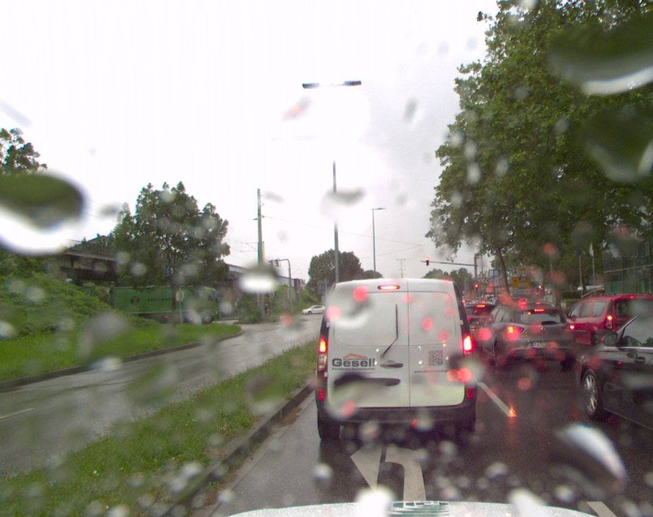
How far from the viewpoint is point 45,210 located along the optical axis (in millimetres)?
19892

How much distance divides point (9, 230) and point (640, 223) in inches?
1112

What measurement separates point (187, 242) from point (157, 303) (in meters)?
22.2

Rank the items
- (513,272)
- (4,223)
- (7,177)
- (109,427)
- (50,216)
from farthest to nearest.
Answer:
(513,272) > (7,177) > (50,216) > (4,223) > (109,427)

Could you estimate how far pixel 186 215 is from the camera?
34104 mm

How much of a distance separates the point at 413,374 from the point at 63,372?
1361cm

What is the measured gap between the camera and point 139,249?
108ft

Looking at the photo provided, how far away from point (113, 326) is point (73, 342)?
8356 millimetres

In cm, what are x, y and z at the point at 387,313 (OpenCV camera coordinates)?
(67, 57, 557)

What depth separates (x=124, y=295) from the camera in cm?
5216

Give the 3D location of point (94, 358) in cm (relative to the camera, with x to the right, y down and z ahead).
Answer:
(-737, 327, 1854)

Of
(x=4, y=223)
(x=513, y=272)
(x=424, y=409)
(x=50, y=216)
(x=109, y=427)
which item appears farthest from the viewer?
(x=513, y=272)

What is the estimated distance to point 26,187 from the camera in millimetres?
20783

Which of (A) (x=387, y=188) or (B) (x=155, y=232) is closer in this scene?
(A) (x=387, y=188)

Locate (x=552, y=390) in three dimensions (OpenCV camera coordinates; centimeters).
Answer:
(478, 274, 1064)

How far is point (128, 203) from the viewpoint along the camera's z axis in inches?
1350

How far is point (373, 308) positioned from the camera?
562 cm

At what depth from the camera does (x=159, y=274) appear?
32.5 metres

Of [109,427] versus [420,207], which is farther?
[109,427]

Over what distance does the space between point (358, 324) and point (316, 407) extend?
94 cm

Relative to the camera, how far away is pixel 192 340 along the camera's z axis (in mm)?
26108

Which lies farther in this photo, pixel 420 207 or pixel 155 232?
pixel 155 232

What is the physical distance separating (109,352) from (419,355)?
55.9 ft
